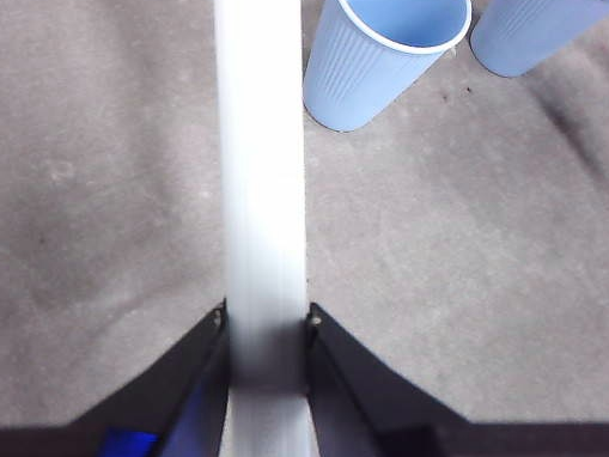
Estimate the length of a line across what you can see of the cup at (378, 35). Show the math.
Real size ≈ 7.3 cm
Opposite edges: (320, 20), (442, 53)
Apparent size = √((442 - 320)² + (53 - 20)²) = 126 px
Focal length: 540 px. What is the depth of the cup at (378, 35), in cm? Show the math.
Distance from the camera = focal length · real size / apparent size = 540 · 7.3 / 126 = 31.3 cm
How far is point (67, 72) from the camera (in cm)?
35.7
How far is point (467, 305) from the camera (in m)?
0.36
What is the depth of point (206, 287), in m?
0.32
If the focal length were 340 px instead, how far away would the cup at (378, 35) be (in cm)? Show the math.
Distance from the camera = focal length · real size / apparent size = 340 · 7.3 / 126 = 19.7 cm
